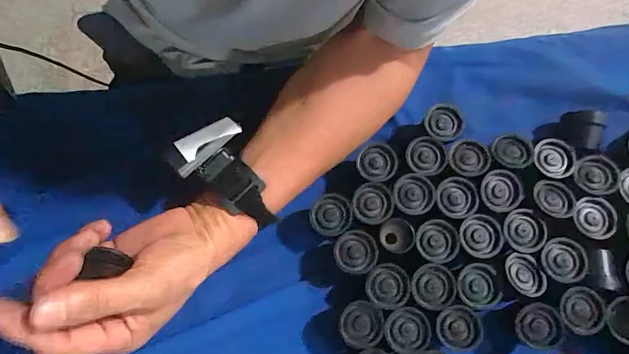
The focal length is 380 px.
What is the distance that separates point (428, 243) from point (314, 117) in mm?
141

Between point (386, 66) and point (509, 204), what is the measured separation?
156mm

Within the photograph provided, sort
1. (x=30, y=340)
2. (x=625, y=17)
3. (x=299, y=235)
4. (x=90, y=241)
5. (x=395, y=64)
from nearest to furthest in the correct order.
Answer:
1. (x=30, y=340)
2. (x=90, y=241)
3. (x=395, y=64)
4. (x=299, y=235)
5. (x=625, y=17)

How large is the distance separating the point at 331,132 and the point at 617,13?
1.413 m

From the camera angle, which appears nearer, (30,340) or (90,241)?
(30,340)

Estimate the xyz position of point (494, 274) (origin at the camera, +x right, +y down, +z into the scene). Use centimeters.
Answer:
(14.7, 7.9, 30.9)

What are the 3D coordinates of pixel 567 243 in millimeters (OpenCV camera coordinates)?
(209, 54, 314)

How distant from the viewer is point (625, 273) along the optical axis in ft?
1.008

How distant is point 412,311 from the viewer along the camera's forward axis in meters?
0.301

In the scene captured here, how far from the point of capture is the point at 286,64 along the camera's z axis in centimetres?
41.5

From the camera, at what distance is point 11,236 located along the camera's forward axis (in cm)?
23.8

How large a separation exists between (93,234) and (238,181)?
0.343 ft

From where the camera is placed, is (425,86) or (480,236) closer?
(480,236)

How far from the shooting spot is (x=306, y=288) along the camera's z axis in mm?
330

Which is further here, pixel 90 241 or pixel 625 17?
pixel 625 17

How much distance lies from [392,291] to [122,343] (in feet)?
0.648

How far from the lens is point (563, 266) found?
0.308 m

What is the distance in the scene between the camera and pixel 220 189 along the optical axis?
30.4 cm

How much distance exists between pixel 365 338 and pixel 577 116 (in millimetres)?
288

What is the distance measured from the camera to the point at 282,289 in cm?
33.1

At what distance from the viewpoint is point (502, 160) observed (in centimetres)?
33.3

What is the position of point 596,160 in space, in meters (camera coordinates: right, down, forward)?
(0.245, -0.014, 0.330)

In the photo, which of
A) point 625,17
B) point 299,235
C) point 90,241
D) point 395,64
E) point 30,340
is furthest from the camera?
point 625,17
